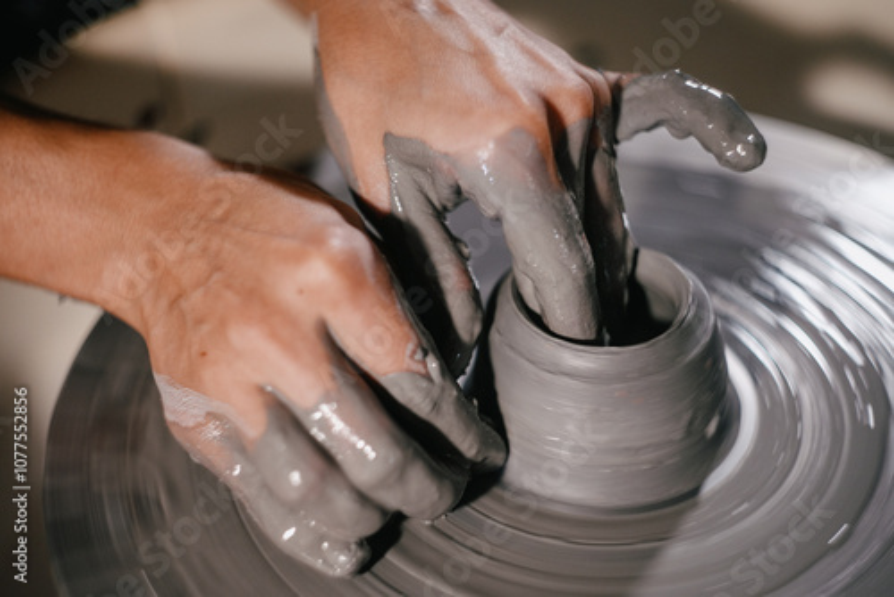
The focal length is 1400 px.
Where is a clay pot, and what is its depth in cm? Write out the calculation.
Pixel: (612, 399)
Edge pixels: (510, 444), (723, 351)
Size in the image = √((723 - 510)² + (444 - 351)²) = 232 px
Actual size ≈ 10.0 cm
Depth = focal length · actual size / size in the image = 1400 · 10.0 / 232 = 60.3 cm
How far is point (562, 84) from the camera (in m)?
0.608
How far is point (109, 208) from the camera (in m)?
0.623
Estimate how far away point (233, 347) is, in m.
0.552
